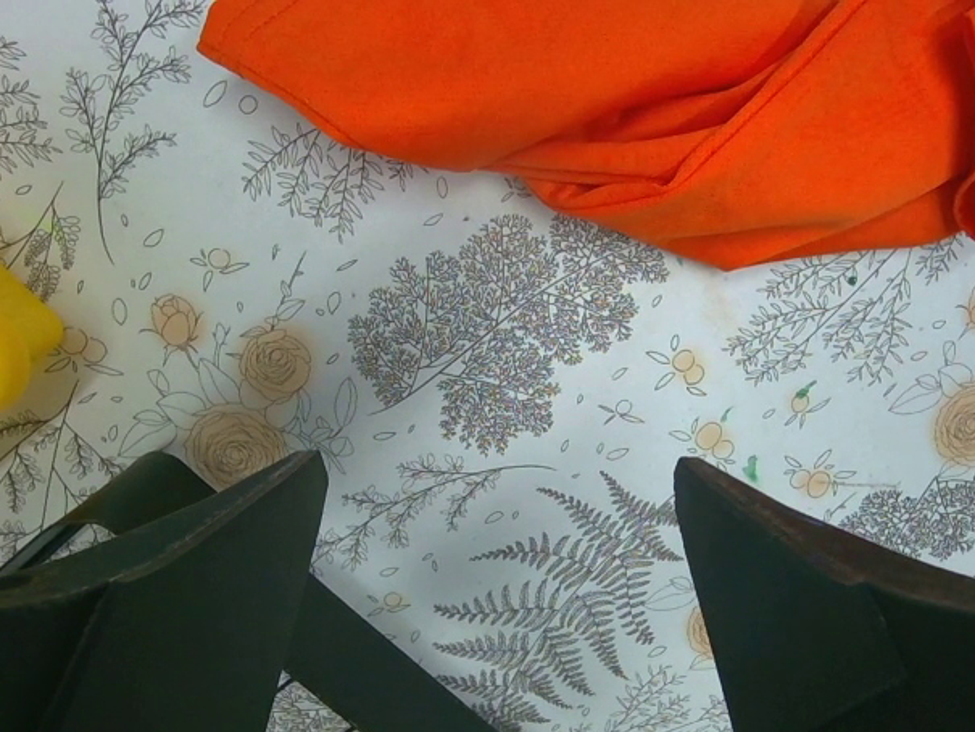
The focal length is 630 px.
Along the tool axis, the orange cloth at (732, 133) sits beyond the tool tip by 10.4cm.
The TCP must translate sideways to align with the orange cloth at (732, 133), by 7.2cm right.
